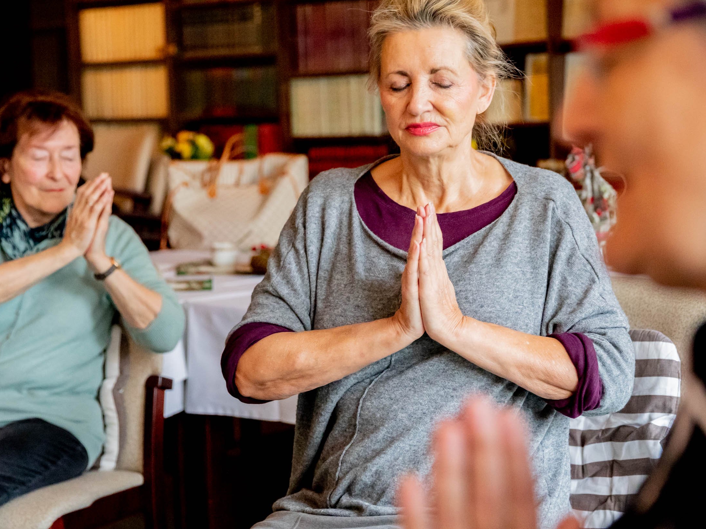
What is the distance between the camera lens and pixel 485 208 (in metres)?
1.55

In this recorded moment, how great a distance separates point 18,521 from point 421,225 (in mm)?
1100

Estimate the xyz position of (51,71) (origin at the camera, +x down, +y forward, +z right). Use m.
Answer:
(-1.39, 6.74, -2.15)

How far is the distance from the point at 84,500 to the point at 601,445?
1107mm

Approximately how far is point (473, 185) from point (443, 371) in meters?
0.35

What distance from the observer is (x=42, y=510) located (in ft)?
6.33

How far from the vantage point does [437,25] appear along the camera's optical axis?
62.2 inches

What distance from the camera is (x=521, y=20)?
487cm

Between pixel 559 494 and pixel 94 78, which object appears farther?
pixel 94 78

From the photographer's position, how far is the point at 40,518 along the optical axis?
1.92 meters

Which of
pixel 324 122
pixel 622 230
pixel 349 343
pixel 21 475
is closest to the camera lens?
pixel 622 230

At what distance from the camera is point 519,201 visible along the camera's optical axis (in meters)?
1.54

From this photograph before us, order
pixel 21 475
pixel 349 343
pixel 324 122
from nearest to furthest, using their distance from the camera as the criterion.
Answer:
pixel 349 343
pixel 21 475
pixel 324 122

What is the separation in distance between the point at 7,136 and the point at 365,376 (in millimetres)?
1235

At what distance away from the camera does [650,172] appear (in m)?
0.50

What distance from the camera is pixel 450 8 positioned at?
5.11 ft

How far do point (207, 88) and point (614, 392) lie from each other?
16.1 ft

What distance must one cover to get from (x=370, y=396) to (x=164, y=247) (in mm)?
2775

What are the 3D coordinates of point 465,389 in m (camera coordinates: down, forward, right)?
(0.20, 1.44, 0.18)

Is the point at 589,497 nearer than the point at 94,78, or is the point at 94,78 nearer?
the point at 589,497

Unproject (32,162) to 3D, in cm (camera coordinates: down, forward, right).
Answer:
(-24, 222, -75)

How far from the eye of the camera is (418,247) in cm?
137
